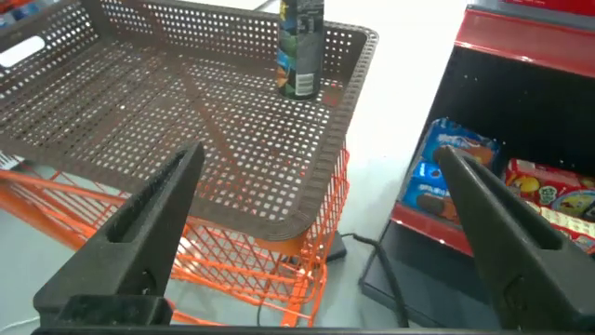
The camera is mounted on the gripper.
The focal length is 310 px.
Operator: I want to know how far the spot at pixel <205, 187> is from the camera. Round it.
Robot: roughly 37 centimetres
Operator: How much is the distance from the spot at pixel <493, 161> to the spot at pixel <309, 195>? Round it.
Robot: roughly 54 centimetres
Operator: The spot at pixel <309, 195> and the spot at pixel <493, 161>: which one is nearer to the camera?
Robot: the spot at pixel <309, 195>
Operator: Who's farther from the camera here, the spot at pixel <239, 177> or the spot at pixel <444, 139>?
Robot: the spot at pixel <444, 139>
